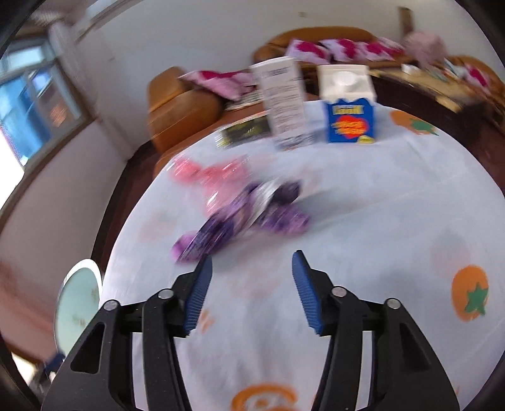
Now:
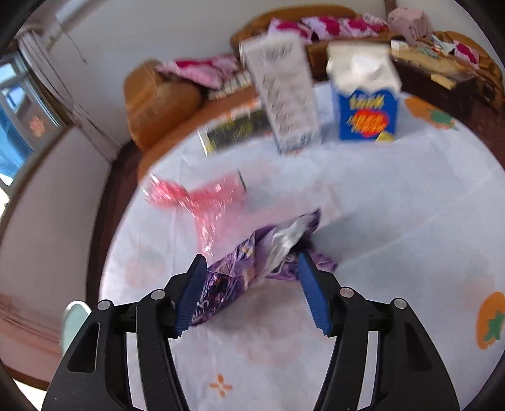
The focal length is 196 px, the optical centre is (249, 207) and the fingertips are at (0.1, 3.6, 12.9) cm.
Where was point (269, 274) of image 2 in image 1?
[256, 224]
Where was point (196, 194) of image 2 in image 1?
[207, 170]
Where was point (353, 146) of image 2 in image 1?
[338, 145]
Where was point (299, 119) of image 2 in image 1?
[293, 122]
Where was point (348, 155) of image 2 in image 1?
[332, 151]
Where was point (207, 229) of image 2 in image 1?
[214, 198]
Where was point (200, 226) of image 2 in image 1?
[208, 196]
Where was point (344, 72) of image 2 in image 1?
[329, 84]
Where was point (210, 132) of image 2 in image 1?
[223, 130]
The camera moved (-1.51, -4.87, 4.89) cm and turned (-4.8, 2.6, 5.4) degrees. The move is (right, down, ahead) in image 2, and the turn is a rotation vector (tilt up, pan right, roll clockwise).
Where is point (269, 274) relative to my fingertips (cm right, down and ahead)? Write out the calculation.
Same point in image 1: (256, 224)
Lens distortion: small
Corrected for the turn = (256, 224) rotated by (4.8, -2.6, -5.4) degrees = (248, 207)
Disparity in y = 207 − 274 = -67 px
Pixels from centre = 207 − 207 = 0 px
Depth = (focal length × move down − pixels from centre × move ahead) ÷ disparity = (196 × (-4.87) − 0 × 4.89) ÷ (-67) = (-954.52 − 0) ÷ (-67) = -954.52 ÷ (-67) = 14.2 cm
Right of the camera ≈ 1.5 cm
Down from the camera ≈ 5.1 cm
From the fingertips = (right, down, depth) − fingertips = (1.5, 5.1, 14.2) − (0.1, 3.6, 12.9) = (1.4, 1.5, 1.3) cm
Is that point where the fingertips would close? maybe
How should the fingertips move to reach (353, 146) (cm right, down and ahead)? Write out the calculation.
Same point in image 1: (338, 145)
Lens distortion: too large to triangulate
Estimated depth ≈ 19.2 cm
Right of the camera ≈ 11.8 cm
Down from the camera ≈ -6.9 cm
From the fingertips = (right, down, depth) − fingertips = (11.8, -6.9, 19.2) − (0.1, 3.6, 12.9) = (11.7, -10.5, 6.3) cm
Is that point where the fingertips would close? no
